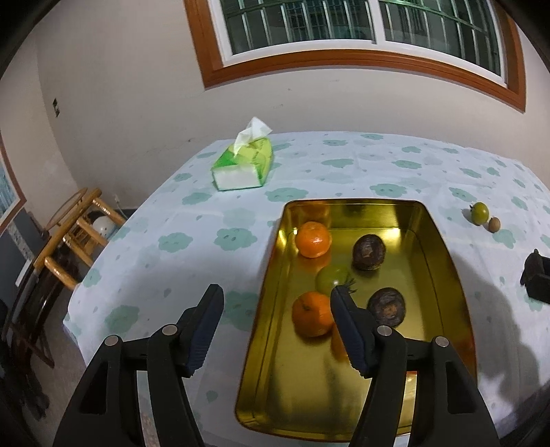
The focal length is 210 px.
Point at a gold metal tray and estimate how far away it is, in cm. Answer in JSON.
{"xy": [295, 391], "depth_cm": 14.0}
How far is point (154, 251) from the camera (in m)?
0.304
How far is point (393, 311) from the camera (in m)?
0.156
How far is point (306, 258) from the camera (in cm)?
24.4
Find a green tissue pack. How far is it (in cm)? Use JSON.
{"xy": [243, 166], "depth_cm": 36.5}
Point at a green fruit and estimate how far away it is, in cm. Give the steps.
Location: (333, 275)
Edge pixels: (315, 286), (349, 271)
Span in pixels = √((349 − 315)² + (286 − 271)²) = 37 px
Real span ≈ 3.5 cm
Distance = focal length × real span / span in pixels = 210 × 3.5 / 37 = 19.9 cm
